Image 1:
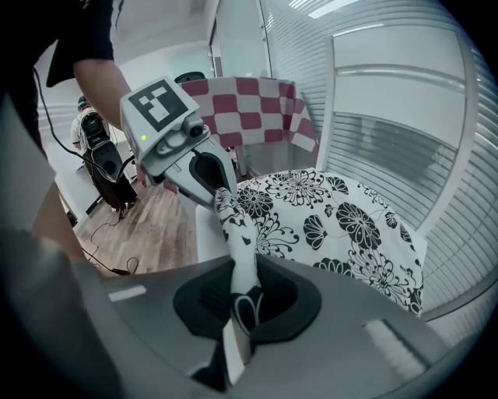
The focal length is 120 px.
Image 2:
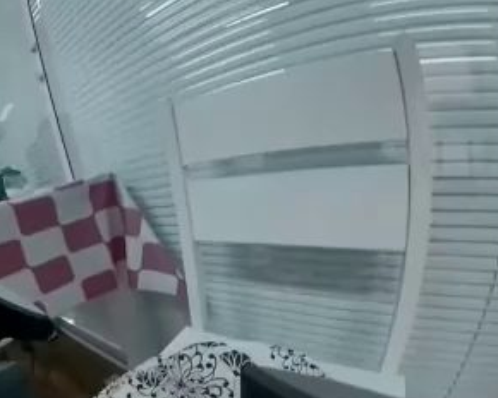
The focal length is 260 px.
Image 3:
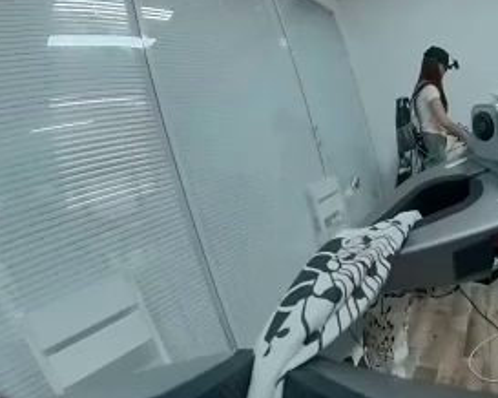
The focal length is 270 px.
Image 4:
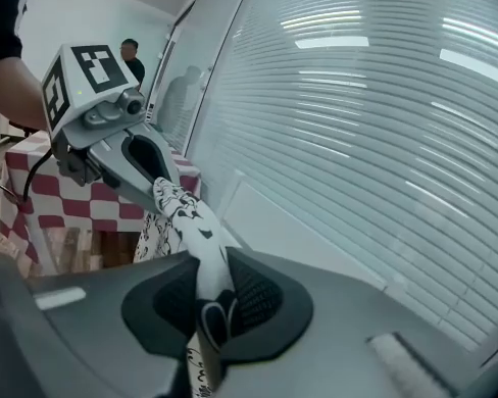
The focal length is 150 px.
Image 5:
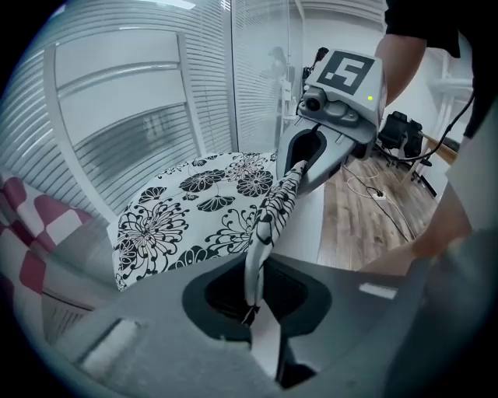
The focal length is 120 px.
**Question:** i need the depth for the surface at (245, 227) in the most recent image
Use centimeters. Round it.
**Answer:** 17

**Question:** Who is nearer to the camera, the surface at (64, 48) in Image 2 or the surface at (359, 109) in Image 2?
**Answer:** surface at (359, 109) in Image 2

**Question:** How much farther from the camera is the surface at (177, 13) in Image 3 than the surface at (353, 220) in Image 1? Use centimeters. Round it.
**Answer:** 97

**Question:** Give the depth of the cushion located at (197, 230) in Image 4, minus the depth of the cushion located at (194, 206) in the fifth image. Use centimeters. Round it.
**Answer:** -10

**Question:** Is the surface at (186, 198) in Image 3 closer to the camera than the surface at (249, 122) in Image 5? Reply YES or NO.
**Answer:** NO

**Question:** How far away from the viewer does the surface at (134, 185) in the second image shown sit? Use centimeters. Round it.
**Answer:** 57

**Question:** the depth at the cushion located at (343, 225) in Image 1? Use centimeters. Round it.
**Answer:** 17

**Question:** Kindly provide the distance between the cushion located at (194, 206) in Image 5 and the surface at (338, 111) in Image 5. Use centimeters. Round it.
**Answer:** 25

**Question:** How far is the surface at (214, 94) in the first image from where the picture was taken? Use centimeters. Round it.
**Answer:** 30

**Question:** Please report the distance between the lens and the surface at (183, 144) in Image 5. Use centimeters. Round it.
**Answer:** 41

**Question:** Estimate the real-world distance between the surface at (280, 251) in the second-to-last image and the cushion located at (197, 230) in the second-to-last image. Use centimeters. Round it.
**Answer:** 20

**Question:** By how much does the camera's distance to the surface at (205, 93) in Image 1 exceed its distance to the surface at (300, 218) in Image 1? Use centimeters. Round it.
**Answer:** 9

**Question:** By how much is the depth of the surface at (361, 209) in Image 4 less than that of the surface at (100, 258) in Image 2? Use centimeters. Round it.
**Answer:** 23

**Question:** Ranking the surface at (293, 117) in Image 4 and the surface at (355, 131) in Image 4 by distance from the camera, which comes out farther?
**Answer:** surface at (293, 117) in Image 4

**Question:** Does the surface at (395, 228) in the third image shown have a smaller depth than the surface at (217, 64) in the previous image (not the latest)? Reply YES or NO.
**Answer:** YES

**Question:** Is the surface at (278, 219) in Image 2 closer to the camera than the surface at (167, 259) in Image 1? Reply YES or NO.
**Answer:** YES

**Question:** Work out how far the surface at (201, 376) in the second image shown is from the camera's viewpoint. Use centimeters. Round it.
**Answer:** 34

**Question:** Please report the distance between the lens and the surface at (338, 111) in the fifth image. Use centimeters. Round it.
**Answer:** 9

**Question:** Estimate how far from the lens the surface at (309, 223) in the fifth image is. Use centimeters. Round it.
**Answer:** 18

